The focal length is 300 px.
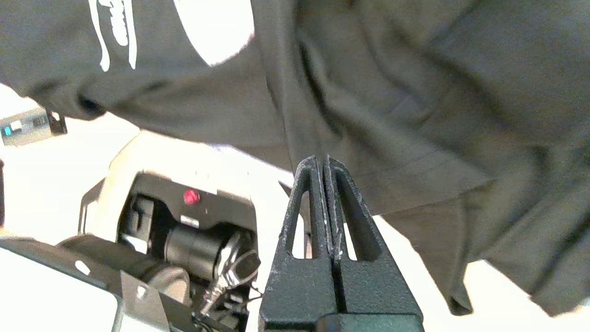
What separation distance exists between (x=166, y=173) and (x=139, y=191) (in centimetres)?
8.5

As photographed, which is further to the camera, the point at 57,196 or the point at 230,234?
the point at 57,196

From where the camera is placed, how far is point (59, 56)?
21.2 centimetres

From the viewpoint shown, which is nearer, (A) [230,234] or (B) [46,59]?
(B) [46,59]

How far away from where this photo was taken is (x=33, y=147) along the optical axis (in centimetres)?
86.8

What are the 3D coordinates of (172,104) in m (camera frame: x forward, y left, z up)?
(0.173, 0.071, 0.036)

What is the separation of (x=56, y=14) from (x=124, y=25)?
0.180ft

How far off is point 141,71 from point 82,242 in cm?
33.4

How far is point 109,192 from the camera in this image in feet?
1.94

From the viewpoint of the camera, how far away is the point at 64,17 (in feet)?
0.66

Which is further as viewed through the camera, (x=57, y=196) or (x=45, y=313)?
(x=57, y=196)

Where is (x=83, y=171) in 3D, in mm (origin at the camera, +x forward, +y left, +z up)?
(819, 583, -14)

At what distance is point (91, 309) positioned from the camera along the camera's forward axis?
0.28 metres

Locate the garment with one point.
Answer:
(415, 115)

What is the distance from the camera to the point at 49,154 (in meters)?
0.85

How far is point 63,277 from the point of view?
0.980 feet

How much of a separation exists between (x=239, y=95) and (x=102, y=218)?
590 mm

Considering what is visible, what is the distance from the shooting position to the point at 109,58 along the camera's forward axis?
0.20 m
